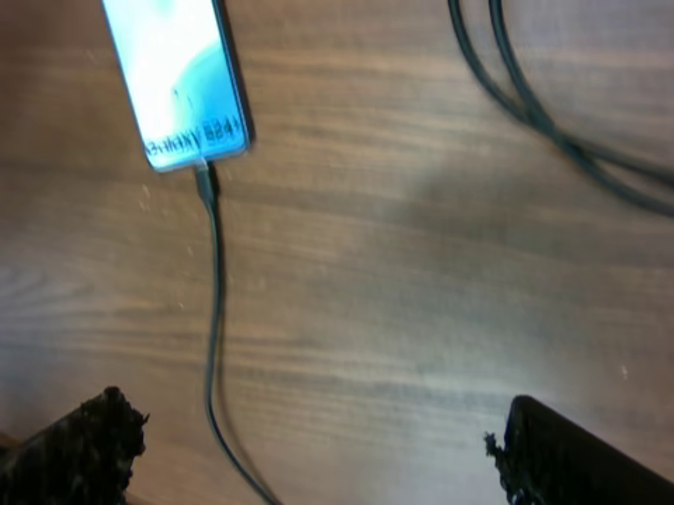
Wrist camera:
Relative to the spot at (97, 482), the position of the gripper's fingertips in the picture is higher.
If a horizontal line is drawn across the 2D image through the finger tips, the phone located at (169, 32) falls above it.
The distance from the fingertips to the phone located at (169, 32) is 23.3 cm.
